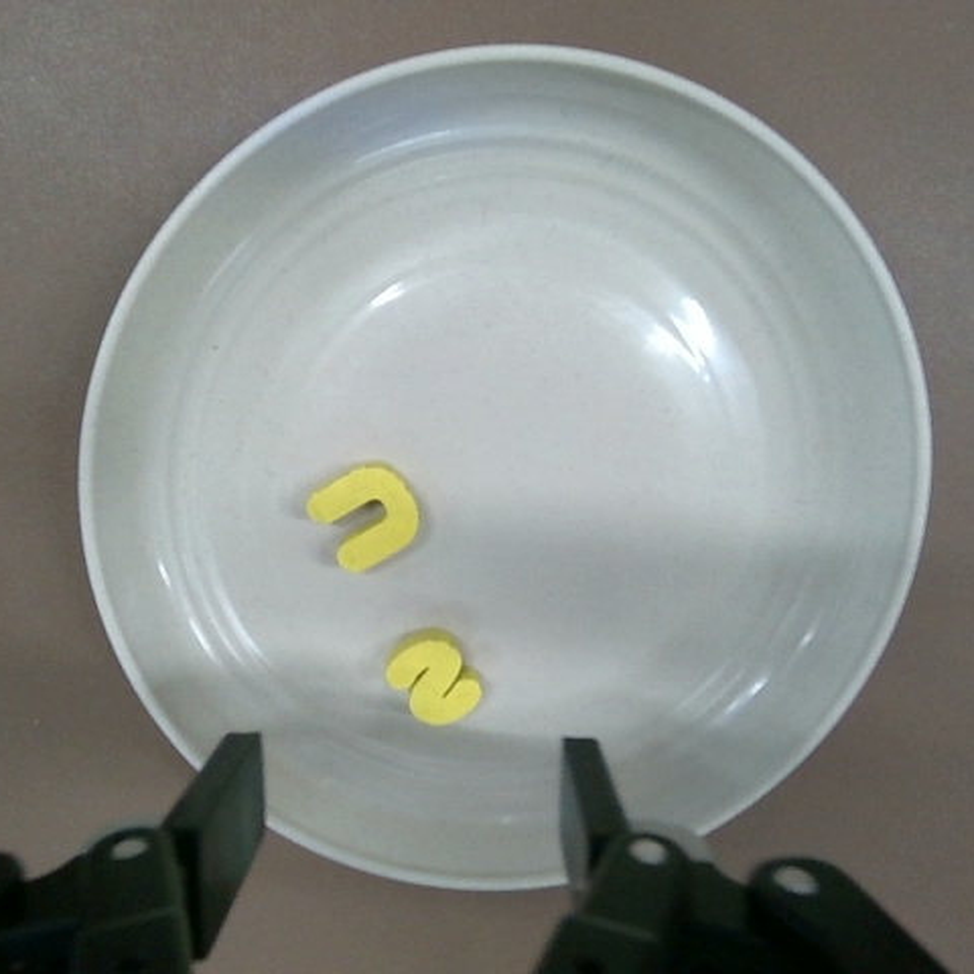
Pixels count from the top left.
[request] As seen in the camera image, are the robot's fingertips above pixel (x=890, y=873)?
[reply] Yes.
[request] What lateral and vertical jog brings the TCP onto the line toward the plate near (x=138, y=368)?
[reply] Left by 6.2 cm, then up by 8.5 cm.
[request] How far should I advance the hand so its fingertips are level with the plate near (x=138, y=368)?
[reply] 2.0 cm.
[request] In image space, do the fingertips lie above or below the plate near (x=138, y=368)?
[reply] Below.
